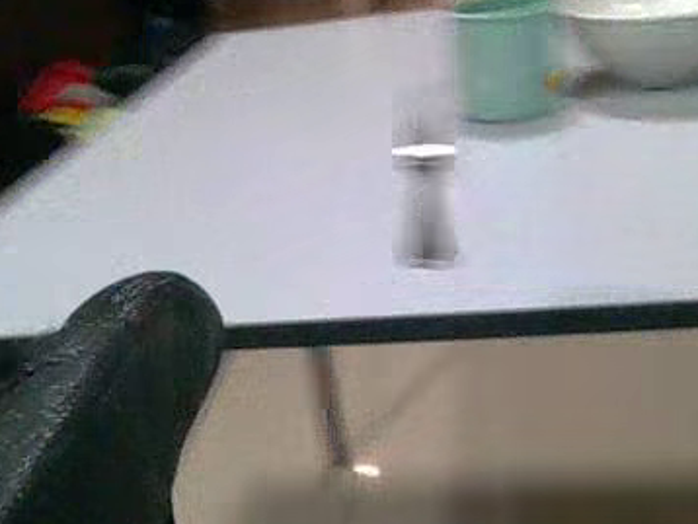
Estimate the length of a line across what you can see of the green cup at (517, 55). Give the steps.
Actual span ≈ 6.6 cm
Edge pixels: (459, 60), (556, 52)
Span in pixels = sqrt((556 - 459)^2 + (60 - 52)^2) = 97 px
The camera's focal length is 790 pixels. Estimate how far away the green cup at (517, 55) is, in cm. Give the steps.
Distance from the camera = focal length * actual span / span in pixels = 790 * 6.6 / 97 = 53.8 cm
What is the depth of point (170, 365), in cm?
8.5
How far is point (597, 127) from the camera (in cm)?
51.5
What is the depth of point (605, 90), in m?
0.574
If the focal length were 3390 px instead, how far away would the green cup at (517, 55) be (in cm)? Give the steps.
Distance from the camera = focal length * actual span / span in pixels = 3390 * 6.6 / 97 = 230.7 cm
